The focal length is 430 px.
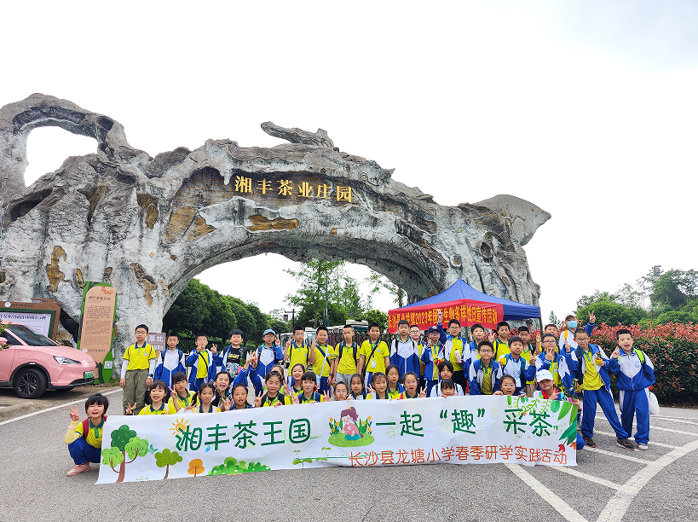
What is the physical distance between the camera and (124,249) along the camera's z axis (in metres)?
11.5

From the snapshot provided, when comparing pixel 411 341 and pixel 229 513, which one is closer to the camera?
pixel 229 513

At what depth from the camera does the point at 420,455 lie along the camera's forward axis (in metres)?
4.18

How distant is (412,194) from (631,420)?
10.3m

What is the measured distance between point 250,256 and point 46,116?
7.31 m

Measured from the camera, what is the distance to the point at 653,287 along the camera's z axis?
49.7m

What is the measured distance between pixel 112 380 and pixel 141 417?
25.8 ft

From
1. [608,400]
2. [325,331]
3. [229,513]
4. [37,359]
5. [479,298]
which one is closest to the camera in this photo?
[229,513]

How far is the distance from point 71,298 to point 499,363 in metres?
10.6

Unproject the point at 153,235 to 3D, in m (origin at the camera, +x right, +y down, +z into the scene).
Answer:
(-5.42, -0.70, 11.91)

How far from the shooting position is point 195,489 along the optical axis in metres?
3.54

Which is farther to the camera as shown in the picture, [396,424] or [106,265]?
[106,265]

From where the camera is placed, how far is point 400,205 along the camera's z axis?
47.2 feet

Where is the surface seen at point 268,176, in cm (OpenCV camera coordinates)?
(-248, -259, 1310)

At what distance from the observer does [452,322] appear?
616cm

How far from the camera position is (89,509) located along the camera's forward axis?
315cm

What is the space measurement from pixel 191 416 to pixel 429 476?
2.24 m

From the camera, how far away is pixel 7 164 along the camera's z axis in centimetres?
1234

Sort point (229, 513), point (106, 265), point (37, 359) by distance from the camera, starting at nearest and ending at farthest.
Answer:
point (229, 513) < point (37, 359) < point (106, 265)

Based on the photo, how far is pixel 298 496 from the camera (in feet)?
11.0

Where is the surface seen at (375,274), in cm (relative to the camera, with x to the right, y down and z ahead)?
(174, 87, 2825)

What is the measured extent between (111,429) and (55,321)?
760cm

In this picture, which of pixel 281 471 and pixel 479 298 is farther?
pixel 479 298
